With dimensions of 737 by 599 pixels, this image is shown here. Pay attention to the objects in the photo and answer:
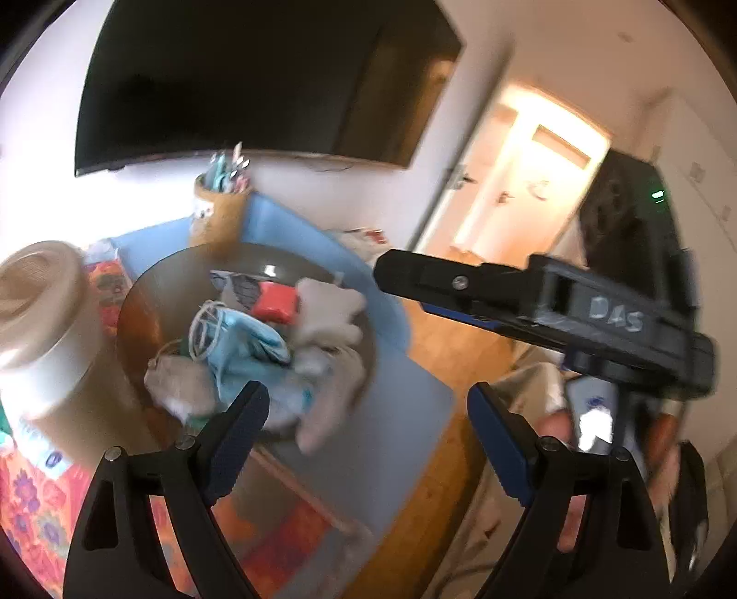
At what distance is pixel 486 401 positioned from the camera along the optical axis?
9.6 centimetres

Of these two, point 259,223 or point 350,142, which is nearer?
point 259,223

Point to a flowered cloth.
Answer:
(32, 502)

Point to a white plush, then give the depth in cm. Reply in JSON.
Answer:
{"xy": [327, 314], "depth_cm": 30.4}

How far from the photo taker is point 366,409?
12.64 inches

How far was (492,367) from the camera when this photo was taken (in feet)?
5.974

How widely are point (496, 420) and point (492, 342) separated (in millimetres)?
2225

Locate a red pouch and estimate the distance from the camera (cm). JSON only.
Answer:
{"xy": [277, 302], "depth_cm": 29.7}

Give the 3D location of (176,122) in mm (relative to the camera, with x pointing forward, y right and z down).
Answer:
(253, -251, -248)

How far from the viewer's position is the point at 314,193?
0.782m

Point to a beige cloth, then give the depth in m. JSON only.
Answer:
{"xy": [180, 383], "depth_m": 0.167}

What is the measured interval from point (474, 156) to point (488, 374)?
54.85 inches

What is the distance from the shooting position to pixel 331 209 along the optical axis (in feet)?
2.990

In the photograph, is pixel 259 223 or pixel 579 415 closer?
pixel 579 415

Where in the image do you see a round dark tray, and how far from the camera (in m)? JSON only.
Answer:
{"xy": [138, 318], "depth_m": 0.213}

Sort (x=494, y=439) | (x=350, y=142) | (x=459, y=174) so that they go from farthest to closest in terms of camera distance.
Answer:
(x=459, y=174)
(x=350, y=142)
(x=494, y=439)

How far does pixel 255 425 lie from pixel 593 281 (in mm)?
129

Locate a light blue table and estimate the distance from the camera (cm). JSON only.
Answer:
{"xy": [415, 392], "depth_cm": 37.5}

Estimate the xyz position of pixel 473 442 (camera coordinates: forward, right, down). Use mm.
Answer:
(1257, 553, 682)

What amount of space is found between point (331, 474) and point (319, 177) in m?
0.745

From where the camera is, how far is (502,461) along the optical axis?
75 millimetres

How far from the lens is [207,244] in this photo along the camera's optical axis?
320mm

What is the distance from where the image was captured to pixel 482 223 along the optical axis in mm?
3320
